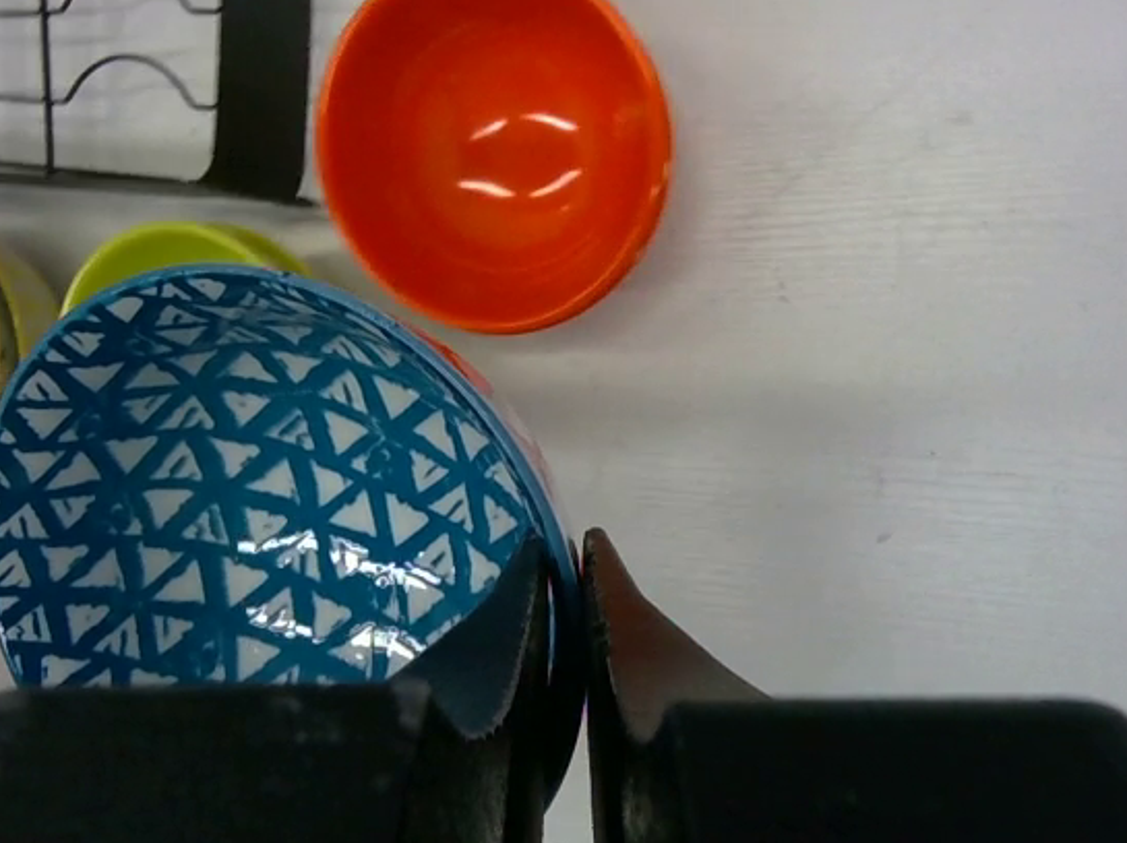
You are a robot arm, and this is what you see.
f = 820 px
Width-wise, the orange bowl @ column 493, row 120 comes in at 11.3 cm.
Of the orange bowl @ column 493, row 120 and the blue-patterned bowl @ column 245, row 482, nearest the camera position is the blue-patterned bowl.
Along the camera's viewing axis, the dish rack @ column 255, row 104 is 28.0 cm out.
